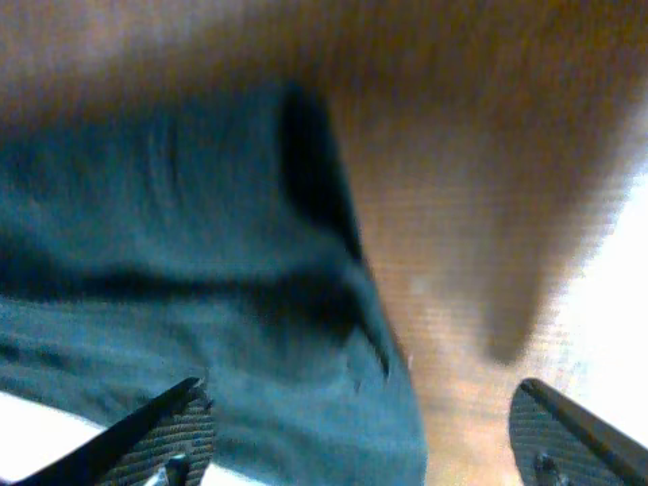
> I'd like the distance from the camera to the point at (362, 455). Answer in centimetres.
About 14.2cm
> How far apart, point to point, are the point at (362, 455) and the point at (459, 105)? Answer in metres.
About 0.119m
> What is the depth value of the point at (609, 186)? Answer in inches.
About 2.5in
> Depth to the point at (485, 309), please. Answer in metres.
About 0.090m
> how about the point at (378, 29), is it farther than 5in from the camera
No
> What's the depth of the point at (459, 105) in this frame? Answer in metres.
About 0.065m
